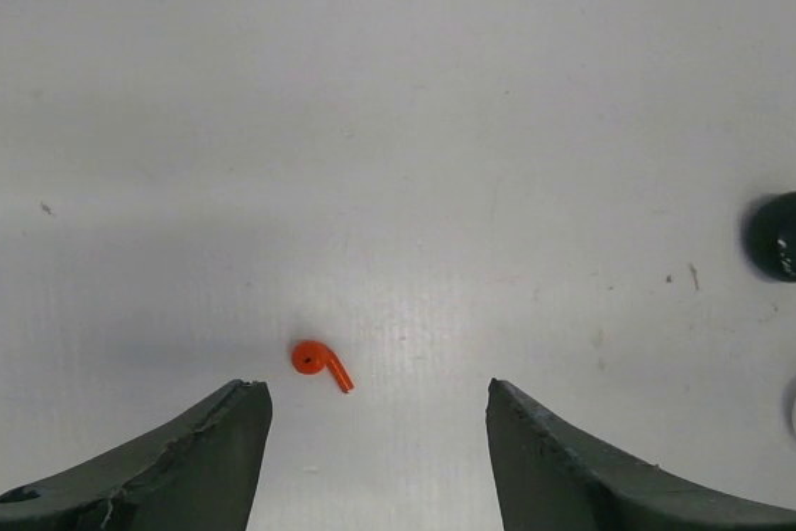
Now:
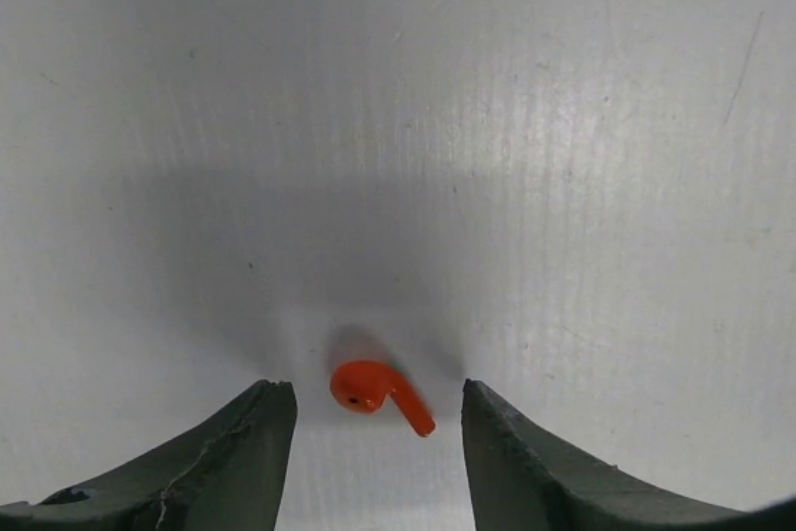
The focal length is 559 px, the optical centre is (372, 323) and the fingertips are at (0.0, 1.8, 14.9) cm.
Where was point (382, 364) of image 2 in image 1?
[323, 343]
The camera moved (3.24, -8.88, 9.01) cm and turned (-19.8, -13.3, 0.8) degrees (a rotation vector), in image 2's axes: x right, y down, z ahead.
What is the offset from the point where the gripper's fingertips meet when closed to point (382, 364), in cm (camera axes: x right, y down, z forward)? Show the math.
Match in image 1: (323, 343)
Lens distortion: small
With the camera's turn undone = (323, 343) rotated by (19.8, 13.3, -0.8) degrees = (454, 142)
Parallax in y = 142 − 364 = -222 px
Pixels from centre = 142 − 323 = -181 px
Depth = (focal length × move down − pixels from centre × move ahead) ÷ parallax = (559 × (-8.88) − (-181) × 9.01) ÷ (-222) = (-4963.92 − (-1630.81)) ÷ (-222) = -3333.11 ÷ (-222) = 15.0 cm
Right of the camera = (x − centre x) × depth ÷ focal length = (382 − 372) × 15.0 ÷ 559 = 0.3 cm
Down from the camera = (y − centre y) × depth ÷ focal length = (364 − 323) × 15.0 ÷ 559 = 1.1 cm
Offset = (right, down, depth) − fingertips = (0.3, 1.1, 15.0) − (0.0, 1.8, 14.9) = (0.3, -0.7, 0.1) cm
Between the fingers? maybe
